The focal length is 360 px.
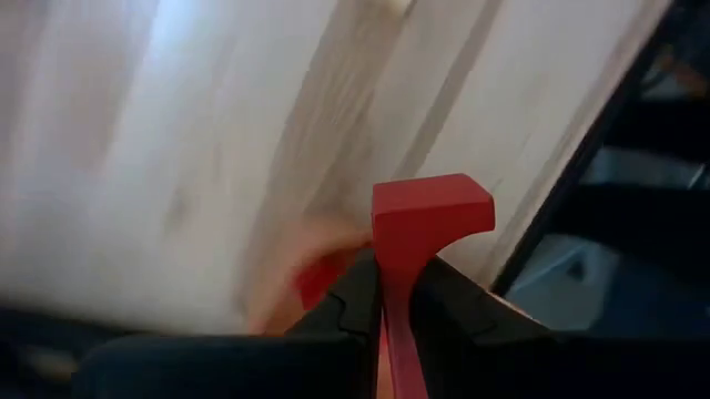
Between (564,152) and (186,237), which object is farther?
(564,152)

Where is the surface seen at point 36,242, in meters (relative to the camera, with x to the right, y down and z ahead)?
(-0.207, 0.025, 0.228)

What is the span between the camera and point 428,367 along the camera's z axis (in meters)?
0.080

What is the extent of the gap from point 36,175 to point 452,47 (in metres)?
0.283

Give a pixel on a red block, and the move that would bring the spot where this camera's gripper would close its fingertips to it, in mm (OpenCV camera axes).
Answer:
(432,206), offset (7, -18, -29)

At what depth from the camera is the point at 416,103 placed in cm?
26.5

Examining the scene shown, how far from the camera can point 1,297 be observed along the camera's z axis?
0.235m

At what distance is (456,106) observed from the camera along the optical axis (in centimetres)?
27.5

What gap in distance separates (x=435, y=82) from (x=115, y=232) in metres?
0.246

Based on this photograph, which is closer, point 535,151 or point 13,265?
point 13,265

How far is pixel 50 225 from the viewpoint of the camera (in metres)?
0.227

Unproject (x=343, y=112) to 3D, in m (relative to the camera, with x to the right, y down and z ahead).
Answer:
(-0.010, -0.064, 0.253)

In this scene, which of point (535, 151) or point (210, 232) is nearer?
point (210, 232)

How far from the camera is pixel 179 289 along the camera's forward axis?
10.49 inches

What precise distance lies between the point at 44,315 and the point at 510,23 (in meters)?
0.391

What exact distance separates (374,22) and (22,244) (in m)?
0.268

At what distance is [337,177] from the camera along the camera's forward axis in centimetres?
27.0

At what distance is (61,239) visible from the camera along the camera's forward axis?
23.2cm
